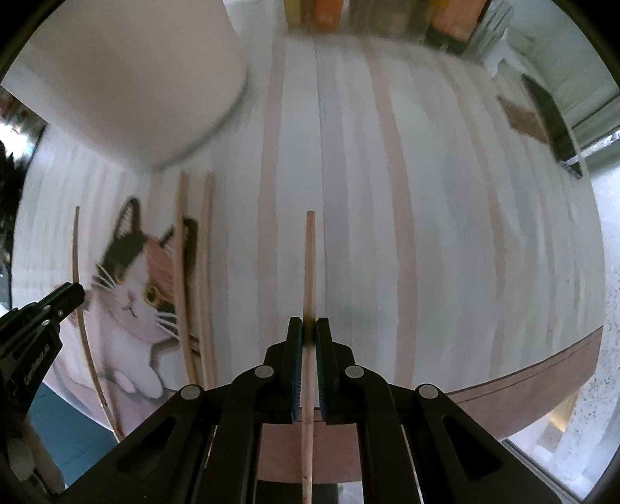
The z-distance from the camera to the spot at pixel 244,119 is 11.5 centimeters.
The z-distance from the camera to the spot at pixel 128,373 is 10.9 centimeters.
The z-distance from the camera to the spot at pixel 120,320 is 11.1 centimeters.
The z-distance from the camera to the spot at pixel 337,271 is 10.9 centimeters.
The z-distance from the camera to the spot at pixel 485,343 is 10.1 centimeters.
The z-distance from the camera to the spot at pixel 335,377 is 7.5 centimeters.
